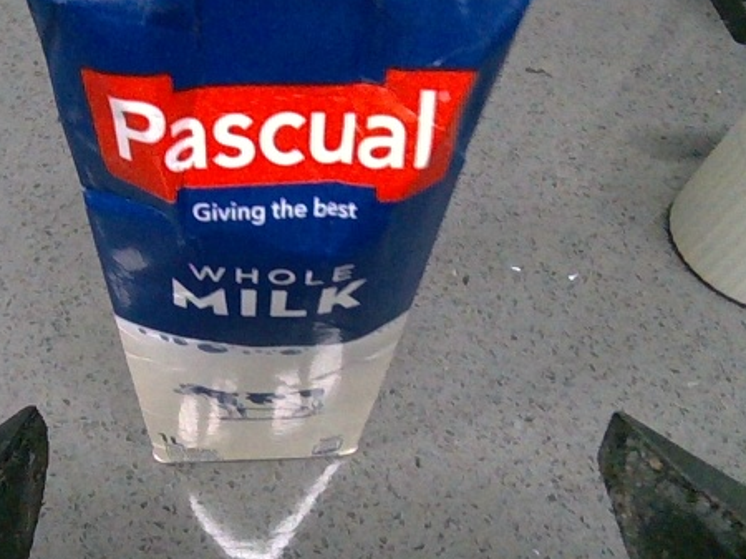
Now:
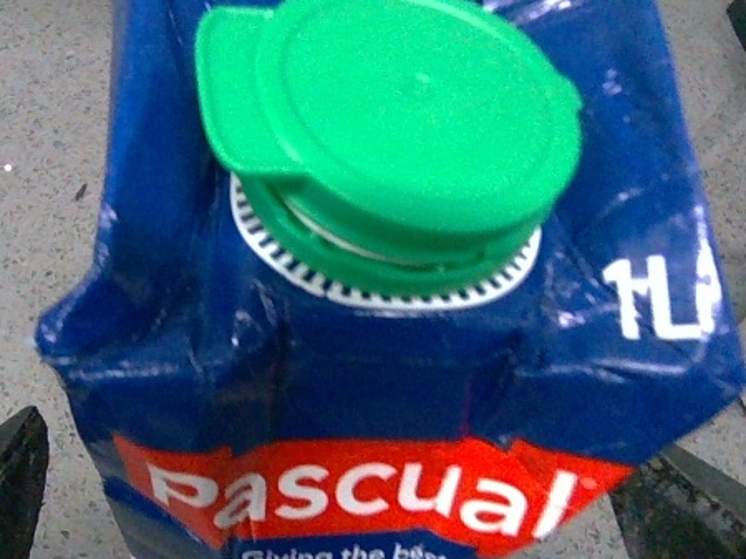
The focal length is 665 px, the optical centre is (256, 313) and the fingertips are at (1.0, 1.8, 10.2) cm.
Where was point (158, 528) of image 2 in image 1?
[127, 215]
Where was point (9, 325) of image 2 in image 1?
[3, 232]
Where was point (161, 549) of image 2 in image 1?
[135, 255]
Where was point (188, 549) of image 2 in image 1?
[153, 231]
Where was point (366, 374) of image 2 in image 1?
[266, 9]
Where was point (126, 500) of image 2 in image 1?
[103, 185]
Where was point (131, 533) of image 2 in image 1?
[113, 249]
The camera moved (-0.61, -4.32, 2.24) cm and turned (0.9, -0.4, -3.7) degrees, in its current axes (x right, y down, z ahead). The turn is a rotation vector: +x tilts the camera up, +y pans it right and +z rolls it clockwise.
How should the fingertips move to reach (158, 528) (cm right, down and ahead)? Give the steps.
Same point in image 1: (127, 215)
Lens distortion: small
Without the rotation = (127, 215) rotated by (-0.9, 0.4, 3.7) degrees = (138, 218)
Shift in y = 218 - 528 = -310 px
Pixels from centre = 218 - 313 = -95 px
Depth = (focal length * move down - pixels from centre * move ahead) / shift = (665 * (-4.32) - (-95) * 2.24) / (-310) = (-2872.8 - (-212.8)) / (-310) = -2660 / (-310) = 8.6 cm
Right of the camera = (x - centre x) * depth / focal length = (158 - 256) * 8.6 / 665 = -1.3 cm
Down from the camera = (y - centre y) * depth / focal length = (528 - 313) * 8.6 / 665 = 2.8 cm
Offset = (right, down, depth) - fingertips = (-1.3, 2.8, 8.6) - (1.0, 1.8, 10.2) = (-2.3, 1.0, -1.6) cm
Between the fingers? maybe
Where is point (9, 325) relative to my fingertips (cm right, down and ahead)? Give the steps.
Same point in image 1: (3, 232)
Lens distortion: small
Without the rotation = (3, 232) rotated by (-0.9, 0.4, 3.7) degrees = (14, 227)
Shift in y = 227 - 325 = -98 px
Pixels from centre = 227 - 313 = -86 px
Depth = (focal length * move down - pixels from centre * move ahead) / shift = (665 * (-4.32) - (-86) * 2.24) / (-98) = (-2872.8 - (-192.64)) / (-98) = -2680.16 / (-98) = 27.3 cm
Right of the camera = (x - centre x) * depth / focal length = (9 - 256) * 27.3 / 665 = -10.1 cm
Down from the camera = (y - centre y) * depth / focal length = (325 - 313) * 27.3 / 665 = 0.5 cm
Offset = (right, down, depth) - fingertips = (-10.1, 0.5, 27.3) - (1.0, 1.8, 10.2) = (-11.1, -1.3, 17.1) cm
Between the fingers? no
